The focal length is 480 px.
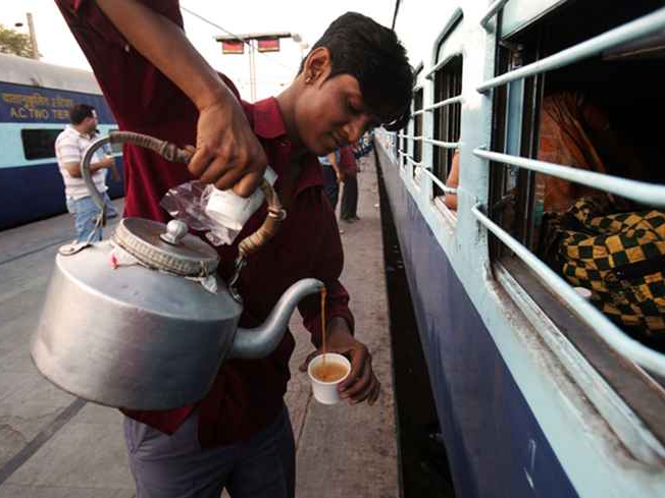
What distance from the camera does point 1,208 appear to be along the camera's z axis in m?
7.87

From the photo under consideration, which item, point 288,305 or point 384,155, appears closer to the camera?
point 288,305

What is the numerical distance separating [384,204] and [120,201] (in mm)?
6429

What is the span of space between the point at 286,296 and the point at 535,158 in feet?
2.68

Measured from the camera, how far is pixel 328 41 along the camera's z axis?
1.20m

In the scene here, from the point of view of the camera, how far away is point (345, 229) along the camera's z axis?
7478mm

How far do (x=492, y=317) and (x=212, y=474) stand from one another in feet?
2.70

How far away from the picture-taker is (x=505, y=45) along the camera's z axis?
127 centimetres

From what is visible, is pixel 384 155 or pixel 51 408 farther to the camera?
pixel 384 155

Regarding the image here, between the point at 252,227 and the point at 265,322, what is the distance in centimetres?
23

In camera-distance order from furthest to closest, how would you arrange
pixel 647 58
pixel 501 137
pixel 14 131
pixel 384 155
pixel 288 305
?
pixel 384 155 > pixel 14 131 > pixel 647 58 > pixel 501 137 > pixel 288 305

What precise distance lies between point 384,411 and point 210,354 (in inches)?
80.1

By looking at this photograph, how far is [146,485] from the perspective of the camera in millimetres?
1214

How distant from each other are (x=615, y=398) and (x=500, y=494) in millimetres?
750

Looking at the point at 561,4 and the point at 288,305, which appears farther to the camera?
the point at 288,305

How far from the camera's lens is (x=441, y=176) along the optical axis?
3.12 meters

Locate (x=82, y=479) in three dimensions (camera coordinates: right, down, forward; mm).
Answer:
(-1232, 1135, 2390)

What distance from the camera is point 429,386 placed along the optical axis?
13.8 ft

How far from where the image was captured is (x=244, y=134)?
814 millimetres

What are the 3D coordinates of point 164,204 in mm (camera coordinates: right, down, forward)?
(-378, -101, 1091)

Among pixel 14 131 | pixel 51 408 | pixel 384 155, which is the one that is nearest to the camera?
pixel 51 408

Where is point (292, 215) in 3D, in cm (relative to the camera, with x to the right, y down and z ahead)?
(-11, -9, 130)

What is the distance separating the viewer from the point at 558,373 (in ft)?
2.72
